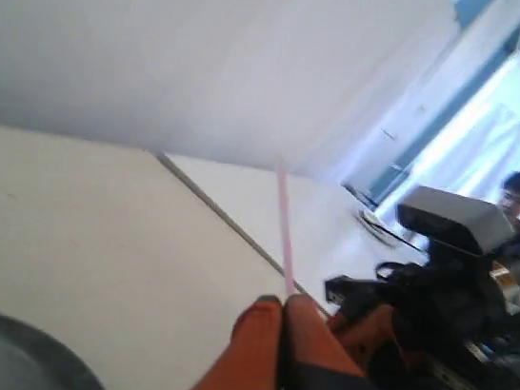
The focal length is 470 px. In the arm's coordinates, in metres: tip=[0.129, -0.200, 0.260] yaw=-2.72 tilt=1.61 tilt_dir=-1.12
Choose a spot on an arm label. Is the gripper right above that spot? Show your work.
Arm label: pixel (503, 282)
Going straight down, the gripper lands: below the picture
Error right in the picture: about 0.167 m
Error up in the picture: about 0.185 m
Picture right, in the arm's axes = (cos(yaw), sin(yaw)) = (cos(-2.72), sin(-2.72)) = (-0.912, -0.409)
Picture up, in the arm's axes = (-sin(yaw), cos(yaw)) = (0.409, -0.912)
Move = error right * picture right + error up * picture up = 0.167 * (-0.912, -0.409) + 0.185 * (0.409, -0.912) = (-0.077, -0.237) m
New position = tip + move = (0.129, -0.200) + (-0.077, -0.237) = (0.052, -0.437) m
Distance to move = sqrt((-0.077)^2 + (-0.237)^2) = 0.249 m
Lined up (within 0.02 m)? 0.249 >= 0.02, so no
